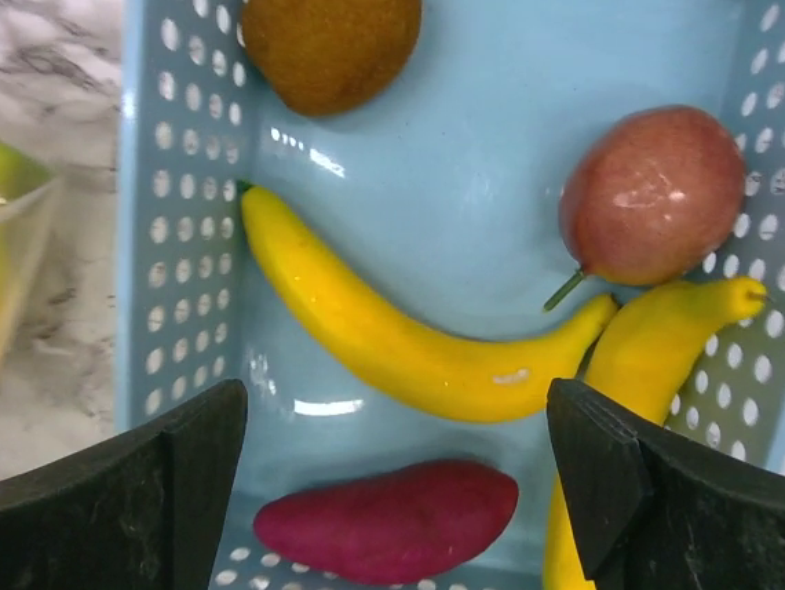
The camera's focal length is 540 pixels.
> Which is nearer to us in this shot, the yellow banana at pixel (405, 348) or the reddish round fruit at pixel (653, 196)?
reddish round fruit
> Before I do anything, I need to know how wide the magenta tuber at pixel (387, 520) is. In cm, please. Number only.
4.5
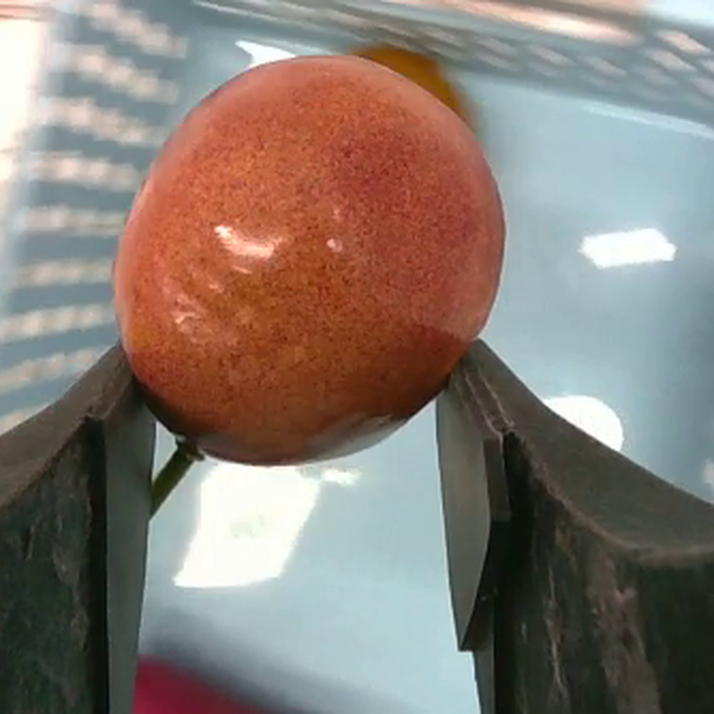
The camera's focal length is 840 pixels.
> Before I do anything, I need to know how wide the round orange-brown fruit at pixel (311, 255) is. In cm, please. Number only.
5.0
